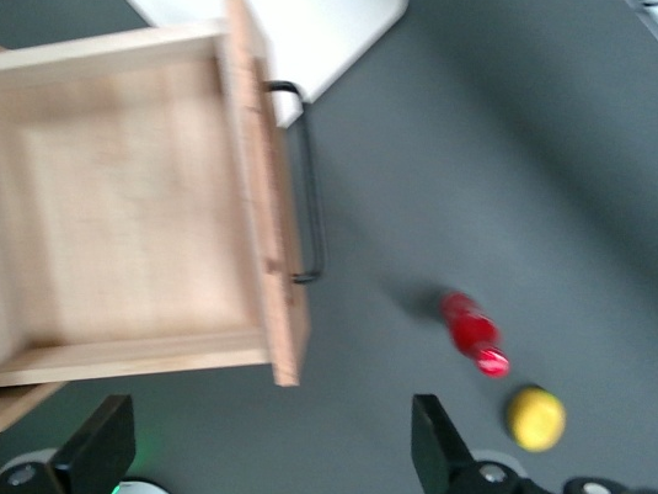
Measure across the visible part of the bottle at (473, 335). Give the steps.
True span ≈ 5.2 cm
Edge pixels: (458, 350), (491, 320)
Apparent span = sqrt((491 - 458)^2 + (350 - 320)^2) = 45 px
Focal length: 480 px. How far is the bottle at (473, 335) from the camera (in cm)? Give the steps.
Depth = focal length * true span / apparent span = 480 * 5.2 / 45 = 55.5 cm
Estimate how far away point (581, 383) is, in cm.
64.7
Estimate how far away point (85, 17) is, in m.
0.66
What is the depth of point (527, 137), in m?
0.61
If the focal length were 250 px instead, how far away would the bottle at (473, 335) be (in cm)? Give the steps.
Depth = focal length * true span / apparent span = 250 * 5.2 / 45 = 28.9 cm
